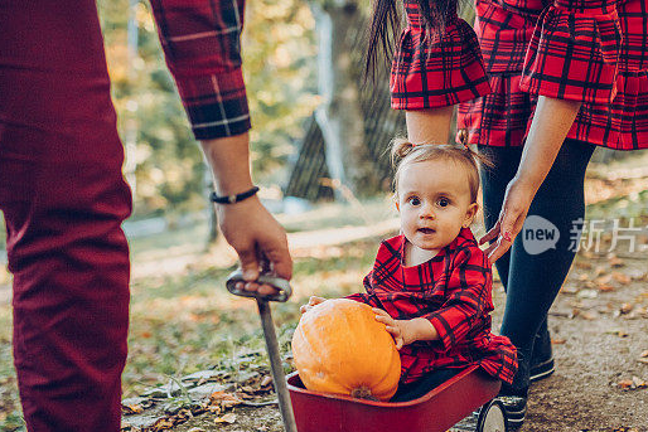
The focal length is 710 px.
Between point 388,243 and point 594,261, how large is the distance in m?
3.39

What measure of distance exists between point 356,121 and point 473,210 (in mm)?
7644

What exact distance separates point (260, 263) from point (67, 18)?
72cm

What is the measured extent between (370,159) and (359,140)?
36 centimetres

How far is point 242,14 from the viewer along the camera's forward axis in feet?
5.57

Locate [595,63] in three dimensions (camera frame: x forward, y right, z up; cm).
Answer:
(234, 87, 49)

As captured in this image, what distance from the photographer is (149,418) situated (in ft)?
9.95

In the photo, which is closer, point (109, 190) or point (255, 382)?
point (109, 190)

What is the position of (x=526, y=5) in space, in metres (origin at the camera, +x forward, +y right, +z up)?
(2.67, 0.74, 0.78)

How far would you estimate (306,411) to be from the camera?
2032mm

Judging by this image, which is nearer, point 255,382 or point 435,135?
point 435,135

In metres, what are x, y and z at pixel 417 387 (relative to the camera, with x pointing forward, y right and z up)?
(2.22, 0.29, -0.54)

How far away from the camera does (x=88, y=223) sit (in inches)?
63.7

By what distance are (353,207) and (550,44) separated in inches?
298

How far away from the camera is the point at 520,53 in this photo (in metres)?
2.72

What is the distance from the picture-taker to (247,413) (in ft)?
9.94

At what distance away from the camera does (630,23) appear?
2606 millimetres

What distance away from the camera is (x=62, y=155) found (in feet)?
5.16

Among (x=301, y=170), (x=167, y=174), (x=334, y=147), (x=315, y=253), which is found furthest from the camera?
(x=167, y=174)

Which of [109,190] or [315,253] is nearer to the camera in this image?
[109,190]

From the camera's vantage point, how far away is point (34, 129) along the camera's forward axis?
1558 millimetres

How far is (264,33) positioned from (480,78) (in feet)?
42.0

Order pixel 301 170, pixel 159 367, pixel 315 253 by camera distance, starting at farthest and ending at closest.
pixel 301 170, pixel 315 253, pixel 159 367
